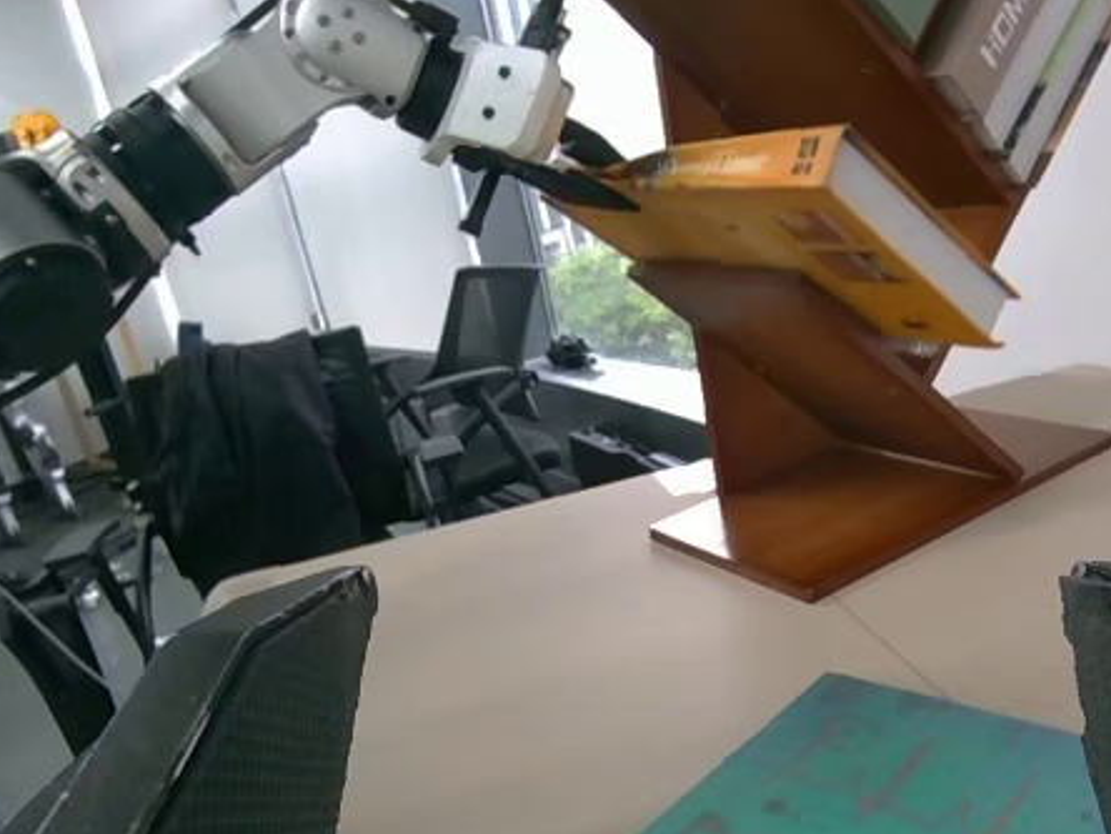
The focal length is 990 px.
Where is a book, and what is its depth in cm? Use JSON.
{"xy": [816, 199], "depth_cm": 42.7}
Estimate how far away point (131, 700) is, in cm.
7.0
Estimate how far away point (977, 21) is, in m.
0.515
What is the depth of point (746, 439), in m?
0.704
